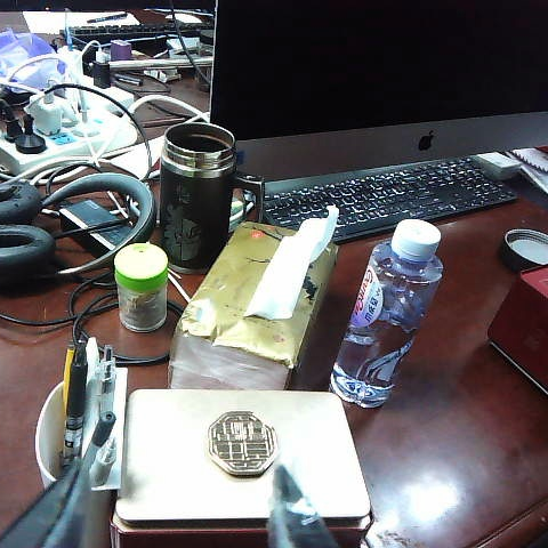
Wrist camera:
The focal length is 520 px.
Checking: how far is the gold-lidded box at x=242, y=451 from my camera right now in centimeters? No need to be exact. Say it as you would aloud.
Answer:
Thirty-two centimetres.
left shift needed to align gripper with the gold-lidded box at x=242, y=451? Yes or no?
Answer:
No.
